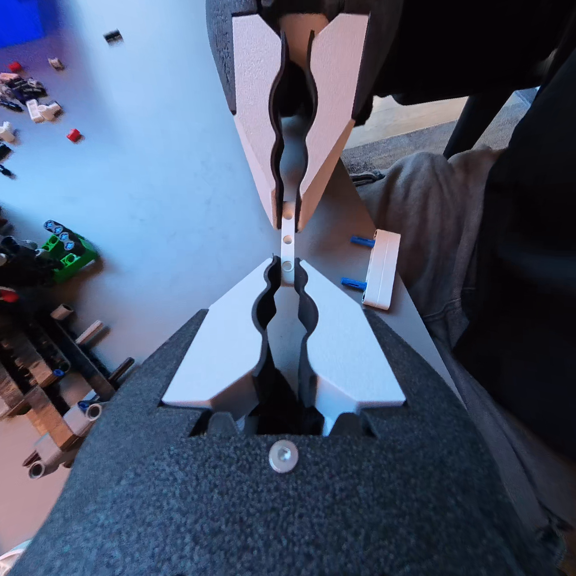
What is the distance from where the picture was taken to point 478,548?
3.9 centimetres

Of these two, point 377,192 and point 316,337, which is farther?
point 377,192

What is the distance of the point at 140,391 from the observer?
0.216 ft

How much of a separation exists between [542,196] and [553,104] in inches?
2.72

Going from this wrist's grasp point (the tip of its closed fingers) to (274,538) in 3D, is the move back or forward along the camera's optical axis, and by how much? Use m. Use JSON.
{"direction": "back", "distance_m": 0.113}

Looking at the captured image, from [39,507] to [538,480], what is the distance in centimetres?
38.7

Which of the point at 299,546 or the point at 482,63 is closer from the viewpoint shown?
the point at 299,546

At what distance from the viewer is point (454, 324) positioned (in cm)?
29.6

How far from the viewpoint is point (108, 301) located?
0.159 meters

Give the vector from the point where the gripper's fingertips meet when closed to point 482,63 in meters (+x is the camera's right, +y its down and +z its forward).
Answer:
(0.202, -0.218, 0.098)

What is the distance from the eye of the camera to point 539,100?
20.9cm

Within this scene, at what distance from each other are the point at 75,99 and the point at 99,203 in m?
0.122

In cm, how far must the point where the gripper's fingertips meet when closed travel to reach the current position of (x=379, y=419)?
10.6

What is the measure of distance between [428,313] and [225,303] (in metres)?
0.316

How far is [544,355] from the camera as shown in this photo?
21.4 centimetres

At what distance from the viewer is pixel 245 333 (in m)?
0.085

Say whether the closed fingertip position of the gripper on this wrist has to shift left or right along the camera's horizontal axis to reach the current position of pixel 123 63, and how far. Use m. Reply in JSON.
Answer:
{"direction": "left", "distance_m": 0.159}

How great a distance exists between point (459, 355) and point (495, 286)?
0.086 metres

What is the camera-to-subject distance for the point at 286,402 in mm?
139

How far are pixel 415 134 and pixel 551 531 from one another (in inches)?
54.95

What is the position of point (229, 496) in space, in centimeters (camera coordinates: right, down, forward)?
(-1.1, 3.8, 4.4)

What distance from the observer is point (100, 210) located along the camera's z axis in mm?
181

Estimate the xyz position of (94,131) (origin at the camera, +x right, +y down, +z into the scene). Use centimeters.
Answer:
(-16.5, -13.3, 20.6)

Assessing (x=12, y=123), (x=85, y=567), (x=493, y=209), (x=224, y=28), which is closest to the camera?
(x=85, y=567)

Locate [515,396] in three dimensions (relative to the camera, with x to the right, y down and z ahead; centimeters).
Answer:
(22.4, 10.7, 23.7)

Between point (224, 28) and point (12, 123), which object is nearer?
point (224, 28)

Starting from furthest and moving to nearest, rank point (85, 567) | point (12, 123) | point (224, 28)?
point (12, 123) → point (224, 28) → point (85, 567)
